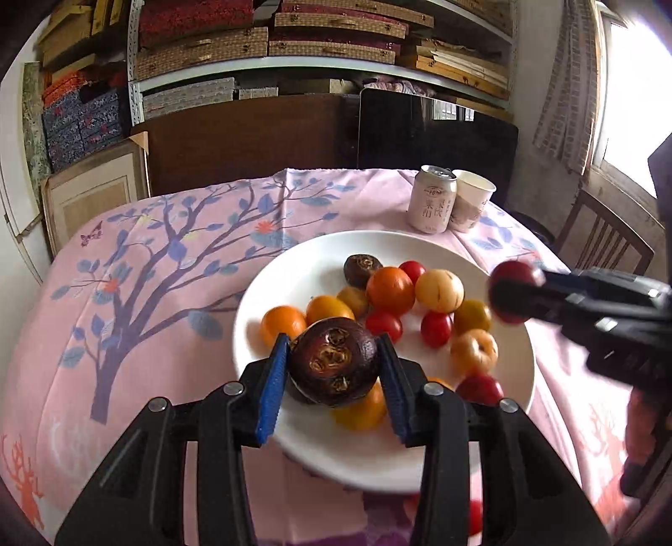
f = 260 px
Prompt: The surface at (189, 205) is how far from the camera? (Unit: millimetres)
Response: 374

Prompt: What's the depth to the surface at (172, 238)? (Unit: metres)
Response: 0.314

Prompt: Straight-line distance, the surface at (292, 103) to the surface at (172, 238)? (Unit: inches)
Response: 31.6

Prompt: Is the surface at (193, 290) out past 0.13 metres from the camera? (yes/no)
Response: Yes.

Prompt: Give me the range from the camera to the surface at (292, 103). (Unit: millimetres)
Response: 829

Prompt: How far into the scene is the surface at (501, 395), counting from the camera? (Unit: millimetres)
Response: 133

